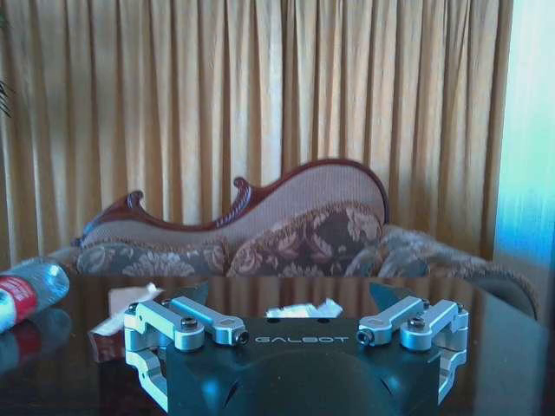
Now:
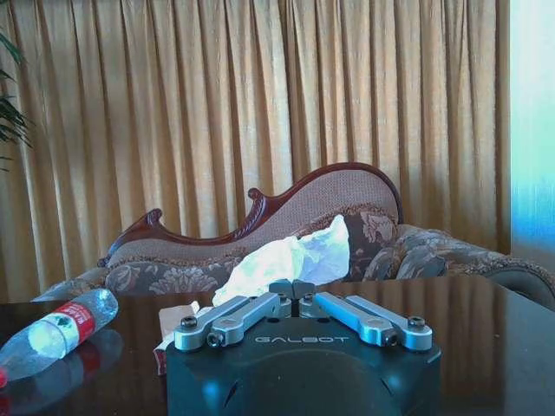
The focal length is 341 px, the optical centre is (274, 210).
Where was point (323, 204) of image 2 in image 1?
[310, 198]
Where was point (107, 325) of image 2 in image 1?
[56, 304]
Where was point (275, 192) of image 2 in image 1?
[262, 183]
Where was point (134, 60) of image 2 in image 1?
[126, 35]
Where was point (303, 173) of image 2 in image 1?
[292, 166]
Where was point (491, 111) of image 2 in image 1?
[484, 119]
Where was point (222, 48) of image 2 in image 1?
[219, 31]
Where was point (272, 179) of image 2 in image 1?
[260, 170]
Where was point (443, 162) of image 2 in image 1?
[434, 166]
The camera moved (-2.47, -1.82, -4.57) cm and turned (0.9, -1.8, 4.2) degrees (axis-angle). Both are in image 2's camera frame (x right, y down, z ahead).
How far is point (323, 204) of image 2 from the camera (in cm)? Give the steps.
In image 1: (310, 198)
Lens distortion: small
With the camera's turn undone = (310, 198) rotated by (-0.9, 1.8, -4.2) degrees = (320, 200)
Parallax in y = 200 - 204 = -4 px, too small to triangulate
Estimated depth ≈ 180.4 cm
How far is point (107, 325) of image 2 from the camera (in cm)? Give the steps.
In image 1: (56, 304)
Lens distortion: small
With the camera's turn undone = (56, 304) rotated by (-0.9, 1.8, -4.2) degrees = (77, 323)
Parallax in x = 77 - 107 = -30 px
Pixels from centre = 77 - 274 = -197 px
Depth = (focal length * move right - pixels from centre * move ahead) / parallax = (341 * (-2.47) - (-197) * (-4.57)) / (-30) = (-842.27 - 900.29) / (-30) = -1742.56 / (-30) = 58.1 cm
